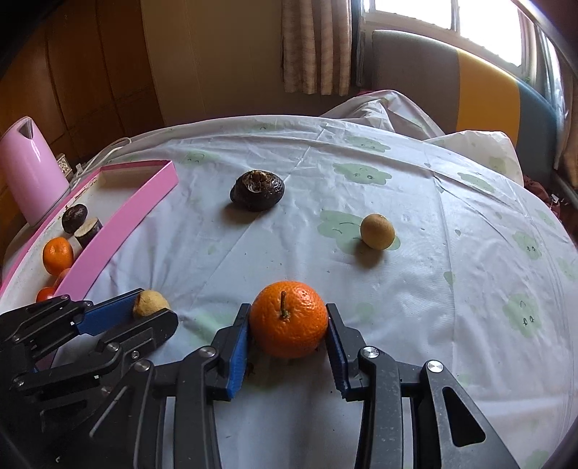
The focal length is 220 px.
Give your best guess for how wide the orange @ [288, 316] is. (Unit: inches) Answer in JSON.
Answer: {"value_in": 1.4}
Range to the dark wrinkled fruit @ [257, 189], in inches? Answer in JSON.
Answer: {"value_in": 7.2}
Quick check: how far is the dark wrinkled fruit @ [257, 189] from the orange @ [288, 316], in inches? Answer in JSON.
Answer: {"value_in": 4.9}
